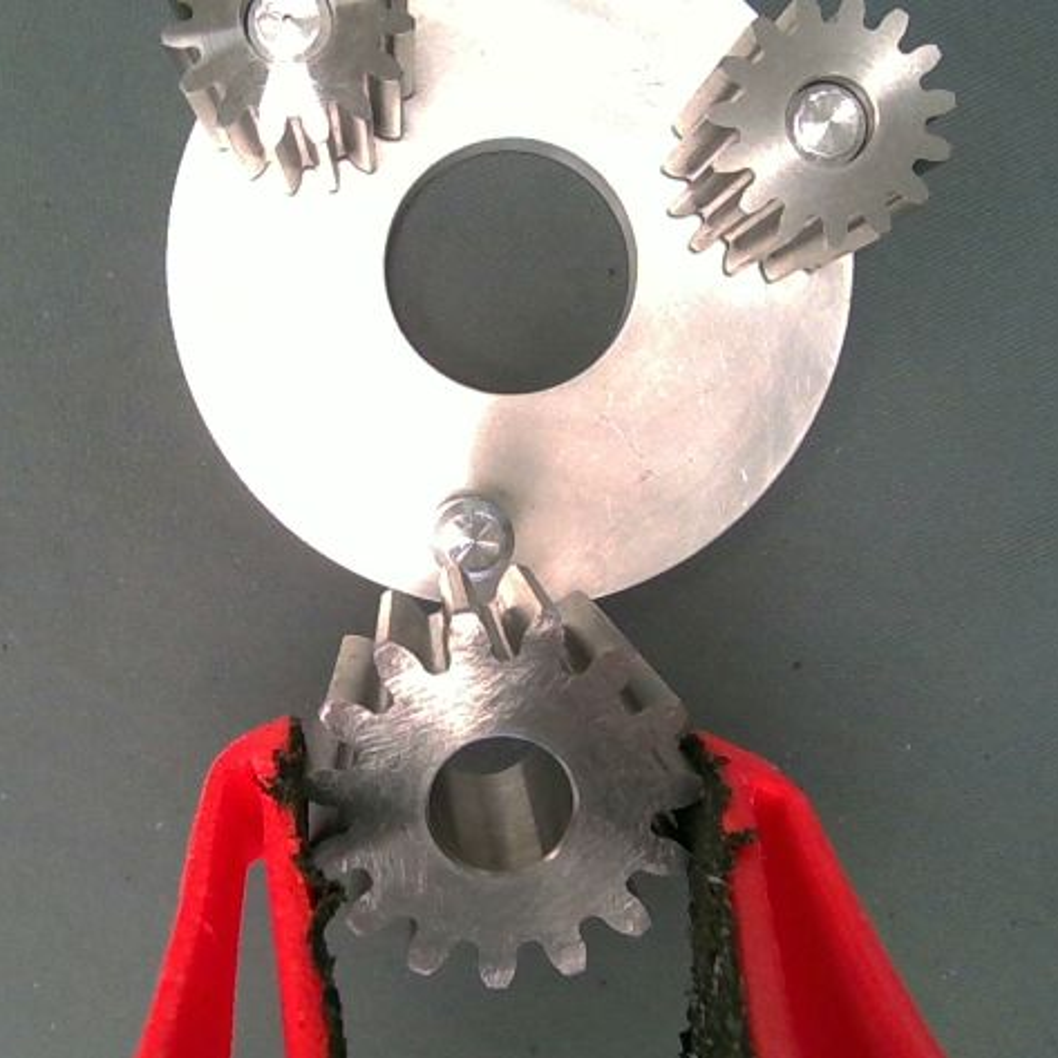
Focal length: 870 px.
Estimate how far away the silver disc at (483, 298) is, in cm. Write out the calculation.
True size ≈ 13.5 cm
Endpoints: (171, 298), (848, 298)
Size in the image = 848 - 171 = 677 px
Depth = focal length · true size / size in the image = 870 · 13.5 / 677 = 17.3 cm
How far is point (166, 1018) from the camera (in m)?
0.065
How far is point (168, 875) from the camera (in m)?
0.186
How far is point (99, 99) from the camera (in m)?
0.173
